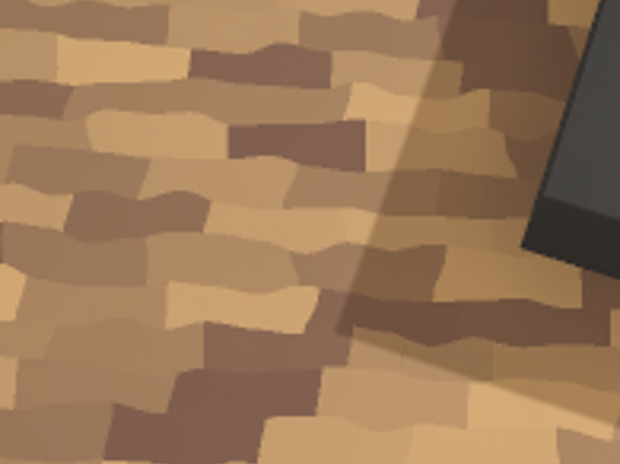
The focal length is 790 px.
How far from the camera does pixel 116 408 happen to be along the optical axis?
0.324m

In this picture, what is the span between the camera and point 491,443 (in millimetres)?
298

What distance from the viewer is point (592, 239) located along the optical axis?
0.920ft

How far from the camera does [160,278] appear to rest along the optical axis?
0.339 meters

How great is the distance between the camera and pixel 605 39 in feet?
0.909
